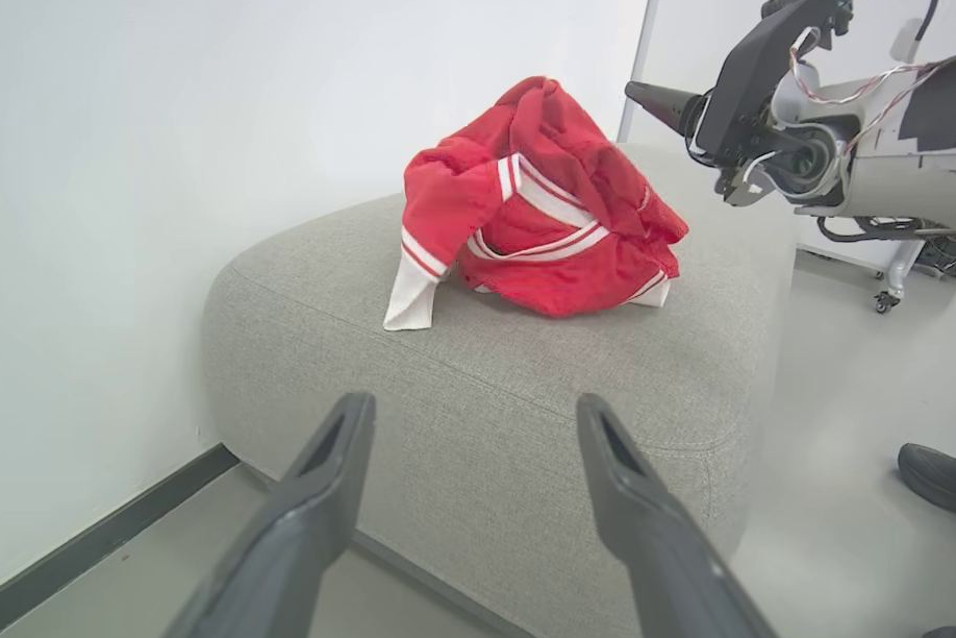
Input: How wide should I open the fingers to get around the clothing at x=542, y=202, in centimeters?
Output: About 19.9 centimeters.
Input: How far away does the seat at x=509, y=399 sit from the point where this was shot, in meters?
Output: About 0.396 meters.
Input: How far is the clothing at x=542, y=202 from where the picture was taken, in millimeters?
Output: About 398 millimeters.
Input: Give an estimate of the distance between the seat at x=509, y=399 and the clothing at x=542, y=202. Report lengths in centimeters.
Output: About 15.7 centimeters.
